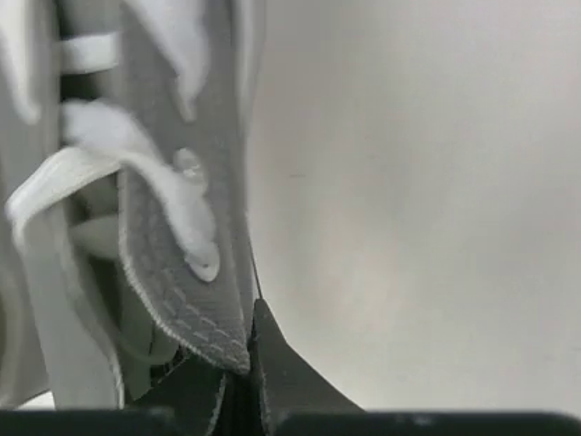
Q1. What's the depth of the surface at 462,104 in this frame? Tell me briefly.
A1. The estimated depth of the surface at 462,104 from the camera is 29.2 cm.

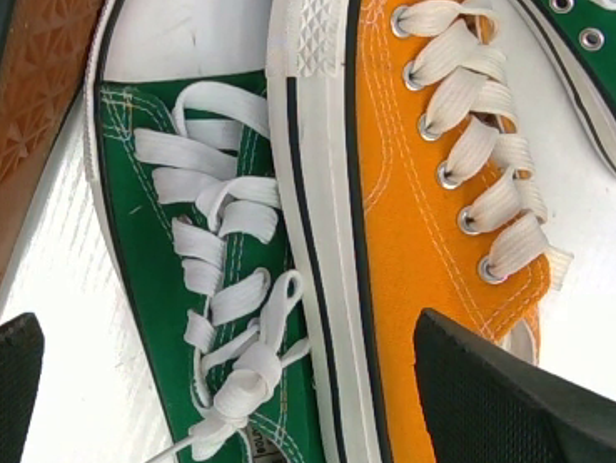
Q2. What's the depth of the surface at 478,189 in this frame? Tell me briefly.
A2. The estimated depth of the surface at 478,189 from the camera is 22.0 cm.

